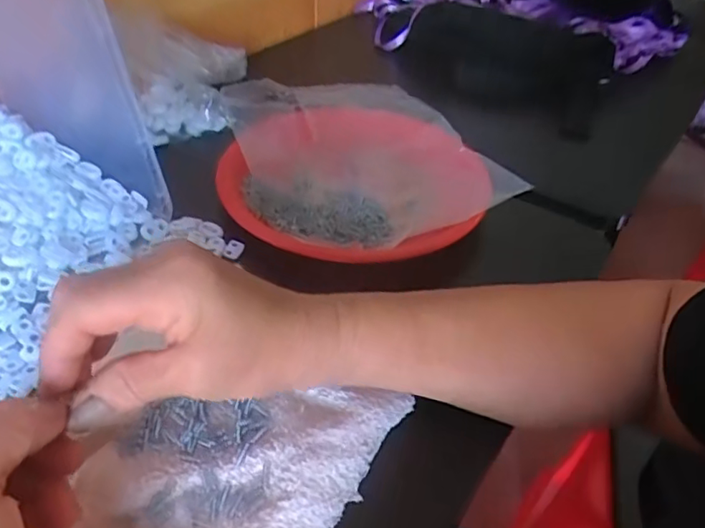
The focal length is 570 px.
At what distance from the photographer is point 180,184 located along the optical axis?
57.3 cm

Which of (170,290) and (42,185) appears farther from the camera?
(42,185)

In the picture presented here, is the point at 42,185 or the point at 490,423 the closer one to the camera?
the point at 490,423

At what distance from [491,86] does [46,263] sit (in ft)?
1.893

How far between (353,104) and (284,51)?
1.142 ft

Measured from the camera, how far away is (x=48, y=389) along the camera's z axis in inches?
9.59

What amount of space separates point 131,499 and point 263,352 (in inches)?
4.28

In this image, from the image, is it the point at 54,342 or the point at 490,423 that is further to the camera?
the point at 490,423

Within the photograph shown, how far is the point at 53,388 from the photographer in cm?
24.5

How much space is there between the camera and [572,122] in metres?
0.743

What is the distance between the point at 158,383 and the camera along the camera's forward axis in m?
0.248

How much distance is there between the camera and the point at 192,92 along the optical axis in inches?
22.69

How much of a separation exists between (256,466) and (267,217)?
0.227 metres

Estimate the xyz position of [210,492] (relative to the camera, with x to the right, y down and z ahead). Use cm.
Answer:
(-7.1, 11.4, 28.6)

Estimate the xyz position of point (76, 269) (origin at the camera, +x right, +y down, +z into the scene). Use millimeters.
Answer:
(-195, 4, 405)

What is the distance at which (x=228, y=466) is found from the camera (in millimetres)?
294

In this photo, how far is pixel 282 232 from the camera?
443 millimetres

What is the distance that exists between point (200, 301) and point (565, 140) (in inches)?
25.55

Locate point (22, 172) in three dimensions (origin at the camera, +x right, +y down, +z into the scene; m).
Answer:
(-0.246, -0.069, 0.427)

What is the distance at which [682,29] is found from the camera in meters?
0.829

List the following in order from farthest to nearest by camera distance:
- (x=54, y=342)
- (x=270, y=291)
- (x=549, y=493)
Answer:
(x=549, y=493), (x=270, y=291), (x=54, y=342)

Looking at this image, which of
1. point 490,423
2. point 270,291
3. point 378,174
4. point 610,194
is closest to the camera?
point 270,291

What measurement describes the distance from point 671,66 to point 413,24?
1.270 feet
